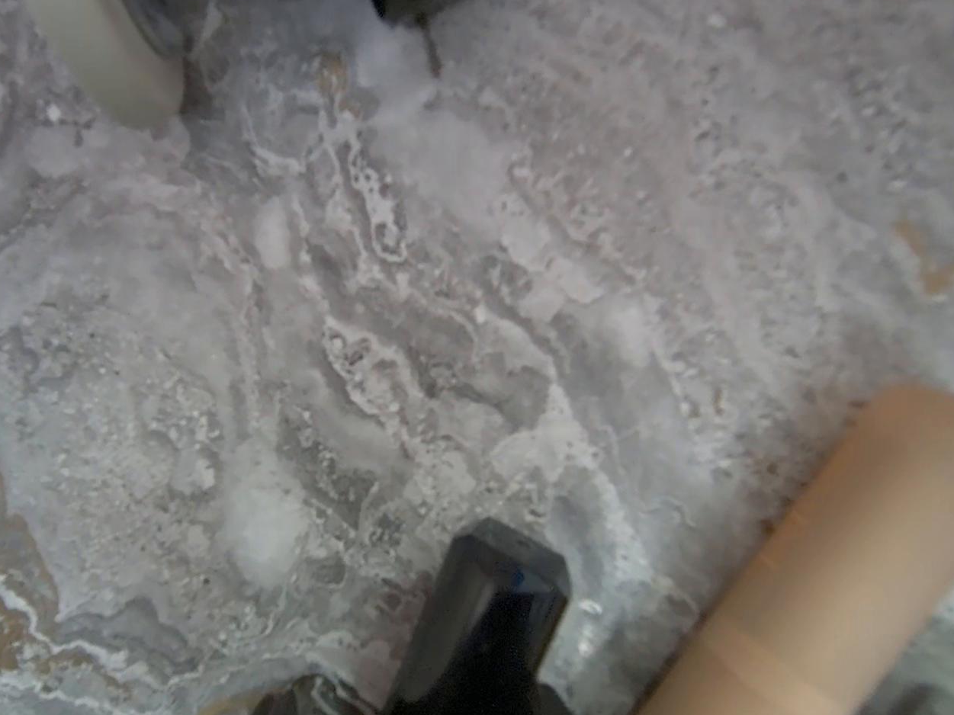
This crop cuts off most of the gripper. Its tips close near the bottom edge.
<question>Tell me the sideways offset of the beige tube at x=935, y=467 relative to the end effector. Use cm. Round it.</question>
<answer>right: 7cm</answer>
